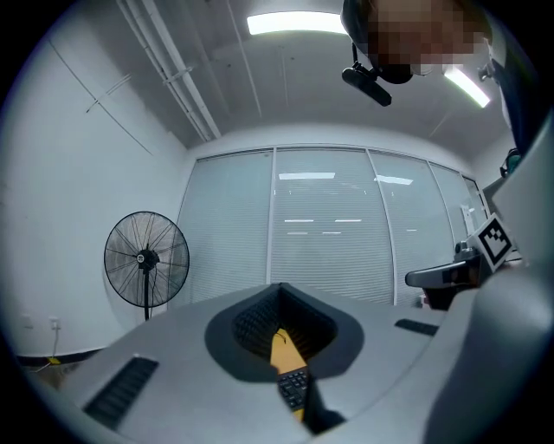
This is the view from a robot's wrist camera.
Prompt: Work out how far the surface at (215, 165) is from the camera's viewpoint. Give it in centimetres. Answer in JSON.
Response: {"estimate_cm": 122.1}

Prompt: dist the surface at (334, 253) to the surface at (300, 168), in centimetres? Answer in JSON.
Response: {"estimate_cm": 79.1}

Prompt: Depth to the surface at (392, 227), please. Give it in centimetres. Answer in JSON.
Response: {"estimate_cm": 90.5}

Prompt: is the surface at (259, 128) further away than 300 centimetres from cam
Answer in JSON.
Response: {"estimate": false}

